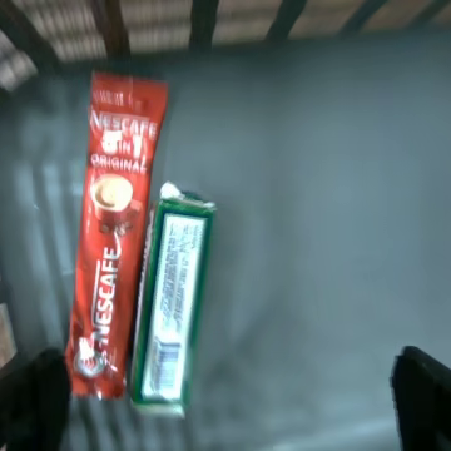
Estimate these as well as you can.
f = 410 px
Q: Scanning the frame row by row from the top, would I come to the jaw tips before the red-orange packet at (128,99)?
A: no
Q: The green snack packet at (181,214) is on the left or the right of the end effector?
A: left
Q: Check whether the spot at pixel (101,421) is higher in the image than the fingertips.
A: no
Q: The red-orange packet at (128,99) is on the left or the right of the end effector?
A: left
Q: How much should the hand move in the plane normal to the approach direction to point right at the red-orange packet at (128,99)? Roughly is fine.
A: 5 cm to the left and 4 cm up
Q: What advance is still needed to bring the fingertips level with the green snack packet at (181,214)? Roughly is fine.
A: ~9 cm
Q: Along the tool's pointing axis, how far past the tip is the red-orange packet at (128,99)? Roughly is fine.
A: ~13 cm
